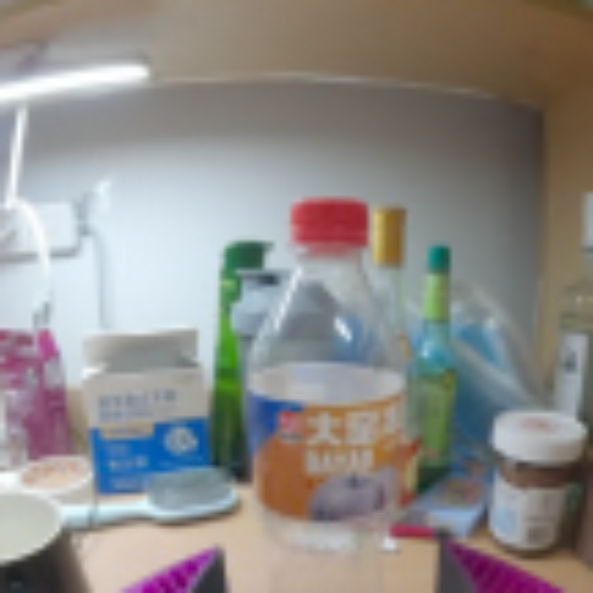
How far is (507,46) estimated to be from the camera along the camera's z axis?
0.403 m

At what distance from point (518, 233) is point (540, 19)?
17.05 inches

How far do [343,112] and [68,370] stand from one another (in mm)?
577

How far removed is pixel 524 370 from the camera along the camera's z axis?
1.439 feet

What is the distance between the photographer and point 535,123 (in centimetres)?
68.9

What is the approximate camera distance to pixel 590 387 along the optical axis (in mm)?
388

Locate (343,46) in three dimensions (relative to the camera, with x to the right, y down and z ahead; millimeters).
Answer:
(44, -267, 457)

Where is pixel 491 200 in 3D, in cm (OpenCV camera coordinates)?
(30.1, -15.9, 70.2)

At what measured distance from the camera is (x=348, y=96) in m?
0.682

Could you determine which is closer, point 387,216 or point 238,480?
point 387,216

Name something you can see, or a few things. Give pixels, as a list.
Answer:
- bottle (332, 442)

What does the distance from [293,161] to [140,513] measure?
0.513m

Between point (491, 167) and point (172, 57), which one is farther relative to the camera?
point (491, 167)

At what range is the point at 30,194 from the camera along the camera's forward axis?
2.224 ft

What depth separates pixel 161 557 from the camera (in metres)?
0.346

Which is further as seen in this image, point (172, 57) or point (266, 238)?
point (266, 238)

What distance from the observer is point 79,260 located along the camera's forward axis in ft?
2.254

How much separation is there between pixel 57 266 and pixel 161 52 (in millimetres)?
390
